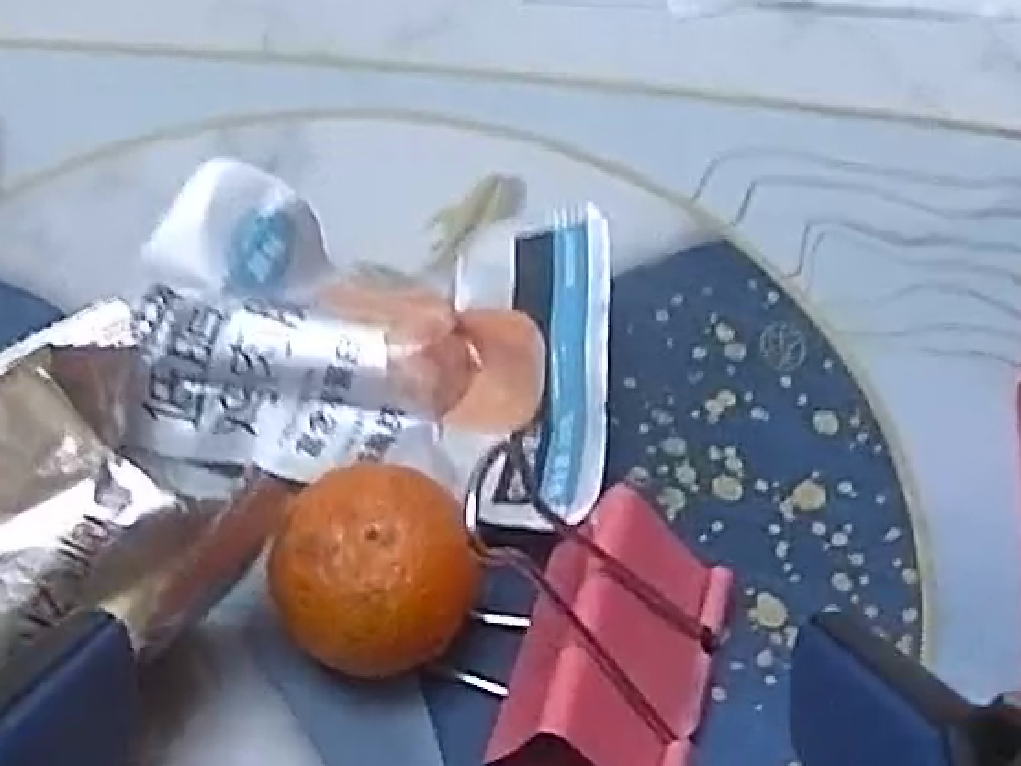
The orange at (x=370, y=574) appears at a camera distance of nine inches.
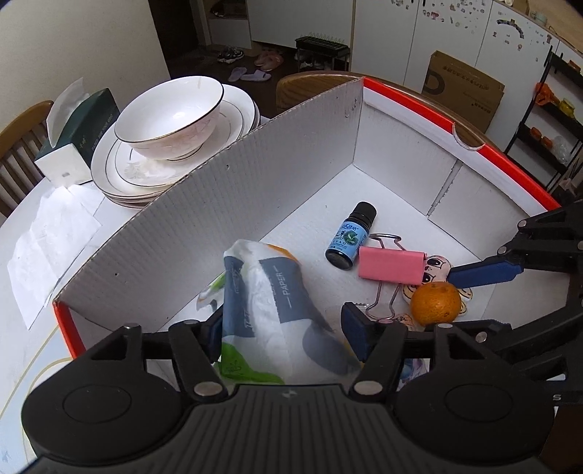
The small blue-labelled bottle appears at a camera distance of eight inches.
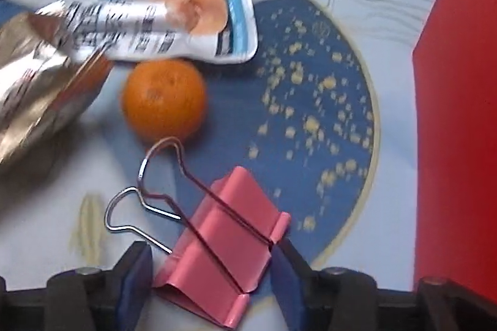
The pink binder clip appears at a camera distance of six inches.
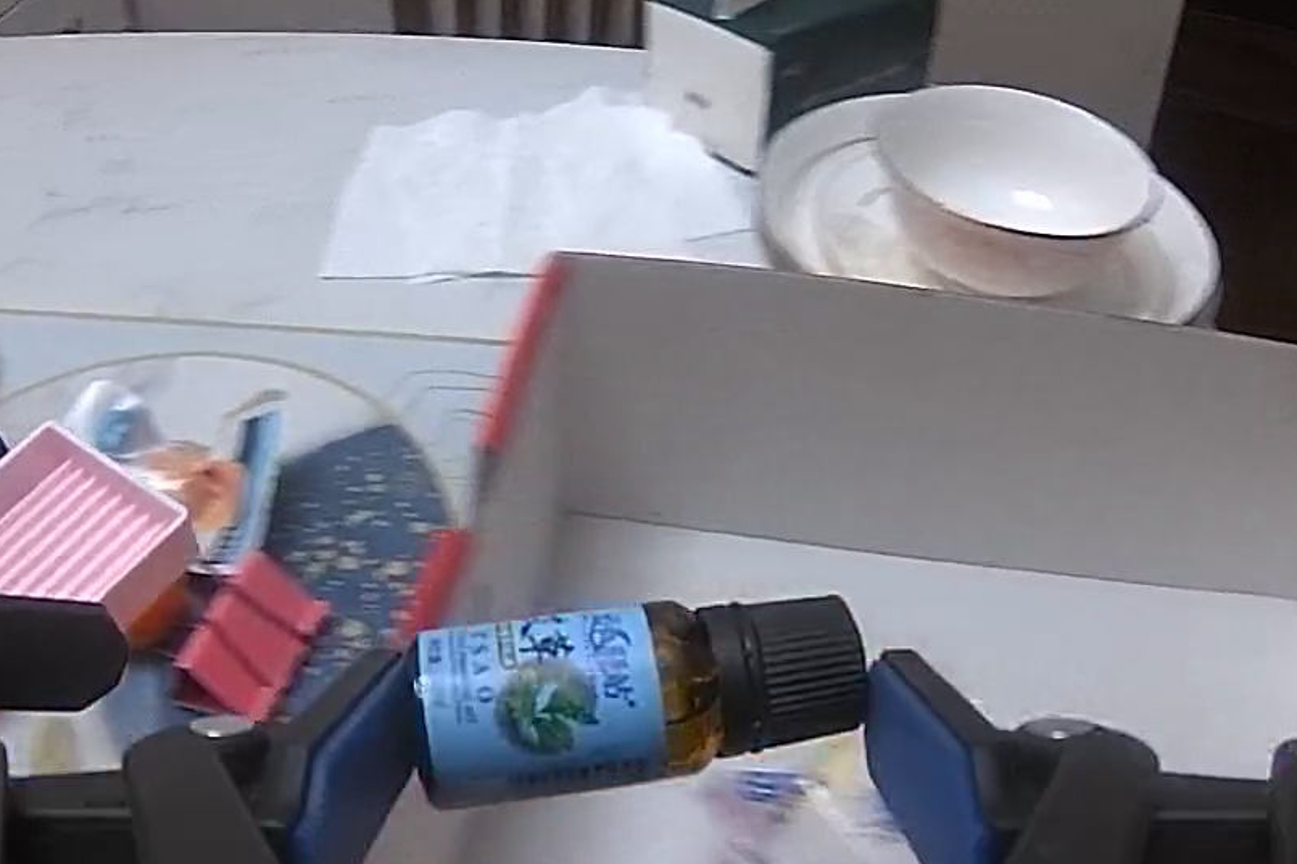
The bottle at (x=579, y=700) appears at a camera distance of five inches.
